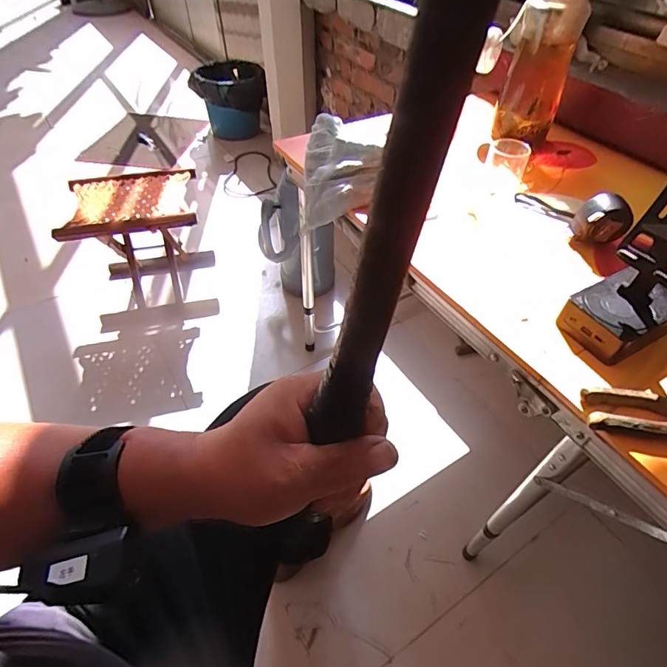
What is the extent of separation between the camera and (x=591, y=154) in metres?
0.757

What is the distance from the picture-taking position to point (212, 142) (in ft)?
6.802

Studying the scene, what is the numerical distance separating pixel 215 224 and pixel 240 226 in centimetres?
9.5

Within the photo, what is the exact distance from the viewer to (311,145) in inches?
27.63

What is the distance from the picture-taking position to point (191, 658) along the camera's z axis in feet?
1.149

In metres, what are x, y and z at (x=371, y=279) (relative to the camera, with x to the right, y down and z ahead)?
(0.016, -0.022, 0.181)

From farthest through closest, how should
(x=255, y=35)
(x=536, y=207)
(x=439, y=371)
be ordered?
(x=255, y=35)
(x=439, y=371)
(x=536, y=207)

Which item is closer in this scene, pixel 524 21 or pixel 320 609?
pixel 524 21

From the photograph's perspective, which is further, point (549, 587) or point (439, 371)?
point (439, 371)

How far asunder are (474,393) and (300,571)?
0.582 m

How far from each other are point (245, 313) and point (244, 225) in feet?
1.118

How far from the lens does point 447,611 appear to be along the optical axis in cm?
76.3

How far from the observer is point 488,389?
42.19 inches

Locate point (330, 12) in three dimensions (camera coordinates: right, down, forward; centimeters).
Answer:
(-0.7, -91.6, 125.6)

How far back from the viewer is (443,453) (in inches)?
38.50

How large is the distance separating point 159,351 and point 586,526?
1054 millimetres

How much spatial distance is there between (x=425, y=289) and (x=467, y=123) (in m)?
0.407

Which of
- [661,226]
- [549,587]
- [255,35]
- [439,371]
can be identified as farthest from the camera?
[255,35]

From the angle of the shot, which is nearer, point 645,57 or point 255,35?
point 645,57

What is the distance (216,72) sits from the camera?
182.1 cm

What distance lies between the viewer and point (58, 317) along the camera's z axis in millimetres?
1284

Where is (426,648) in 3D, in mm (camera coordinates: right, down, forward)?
(155, 523, 726)

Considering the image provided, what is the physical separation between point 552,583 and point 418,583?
0.258 metres
